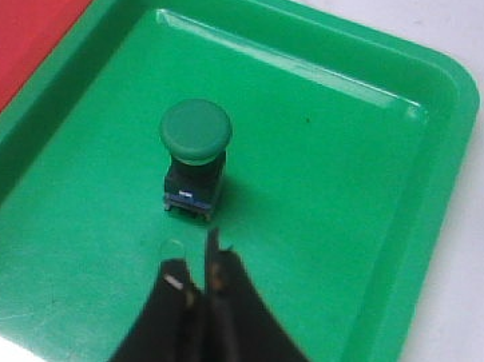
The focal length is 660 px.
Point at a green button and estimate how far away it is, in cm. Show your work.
Location: (195, 124)
Edges: (168, 149), (224, 112)
Apparent size = √((224 - 168)² + (149 - 112)²) = 67 px
True size ≈ 3.6 cm
Depth = focal length · true size / apparent size = 660 · 3.6 / 67 = 35.5 cm
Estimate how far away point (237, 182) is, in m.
0.409
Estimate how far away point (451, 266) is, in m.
0.380
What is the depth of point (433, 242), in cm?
35.9
